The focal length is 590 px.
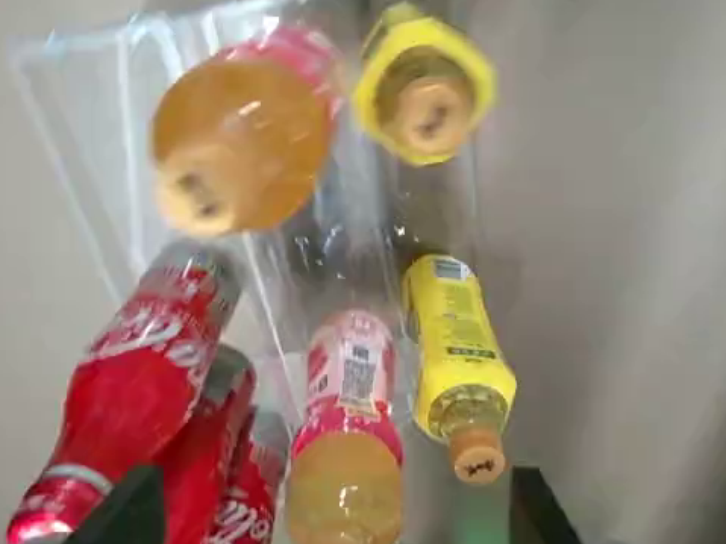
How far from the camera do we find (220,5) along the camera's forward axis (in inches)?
16.82

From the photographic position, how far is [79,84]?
0.457 metres

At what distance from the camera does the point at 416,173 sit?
480 mm

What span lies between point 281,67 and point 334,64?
0.227ft

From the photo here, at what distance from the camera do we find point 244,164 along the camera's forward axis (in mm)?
193

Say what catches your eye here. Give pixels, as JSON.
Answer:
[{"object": "clear rack", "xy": [84, 82]}]

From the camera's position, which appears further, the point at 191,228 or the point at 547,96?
the point at 547,96

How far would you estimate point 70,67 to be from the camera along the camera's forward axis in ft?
1.482

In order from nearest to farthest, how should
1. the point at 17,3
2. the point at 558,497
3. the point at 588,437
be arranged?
the point at 17,3, the point at 588,437, the point at 558,497

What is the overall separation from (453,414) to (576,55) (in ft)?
0.920

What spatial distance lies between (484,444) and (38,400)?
0.484 metres

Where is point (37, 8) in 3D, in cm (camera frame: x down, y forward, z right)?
(-19.3, 43.4, -23.8)

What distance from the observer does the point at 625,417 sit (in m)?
0.585

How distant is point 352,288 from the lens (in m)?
0.527

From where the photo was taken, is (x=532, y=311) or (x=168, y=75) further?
(x=532, y=311)

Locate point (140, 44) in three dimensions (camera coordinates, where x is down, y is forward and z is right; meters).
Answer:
(-0.169, 0.442, -0.166)

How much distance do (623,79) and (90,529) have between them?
0.458m

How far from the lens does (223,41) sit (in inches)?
17.27
